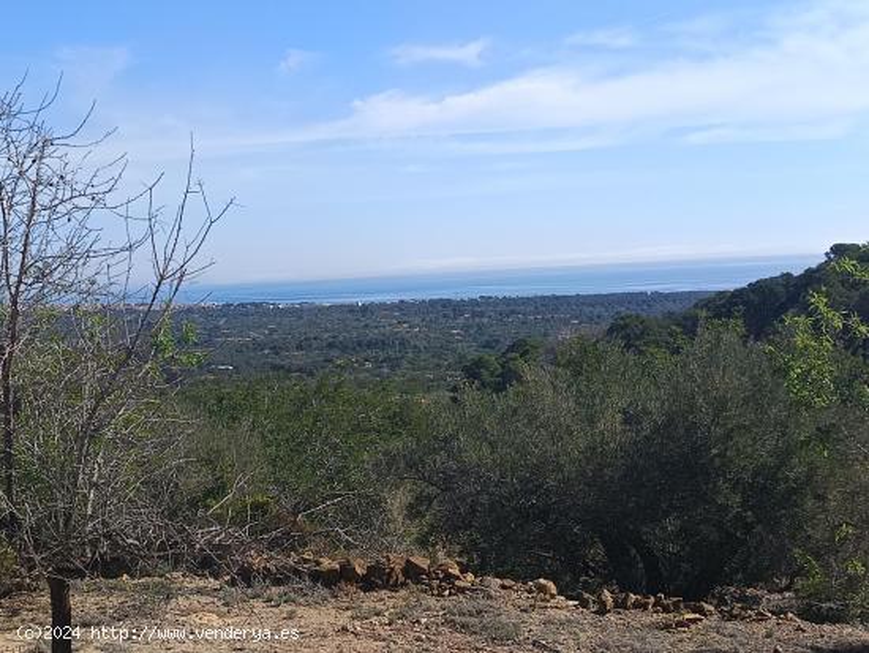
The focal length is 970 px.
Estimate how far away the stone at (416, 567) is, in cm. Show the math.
Edges: (403, 569), (430, 569)
Actual size ≈ 29.0 cm
Apparent size = 430 - 403 = 27 px
Depth = focal length * actual size / apparent size = 970 * 29.0 / 27 = 1041.9 cm
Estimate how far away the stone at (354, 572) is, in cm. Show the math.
Edges: (338, 572), (366, 572)
Actual size ≈ 29.2 cm
Apparent size = 366 - 338 = 28 px
Depth = focal length * actual size / apparent size = 970 * 29.2 / 28 = 1011.6 cm
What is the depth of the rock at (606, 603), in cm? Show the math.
Edges: (605, 588), (605, 614)
Actual size ≈ 25.5 cm
Apparent size = 614 - 588 = 26 px
Depth = focal length * actual size / apparent size = 970 * 25.5 / 26 = 951.3 cm
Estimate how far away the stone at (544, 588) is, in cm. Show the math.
Edges: (531, 588), (557, 589)
Actual size ≈ 26.6 cm
Apparent size = sqrt((557 - 531)^2 + (589 - 588)^2) = 26 px
Depth = focal length * actual size / apparent size = 970 * 26.6 / 26 = 992.4 cm
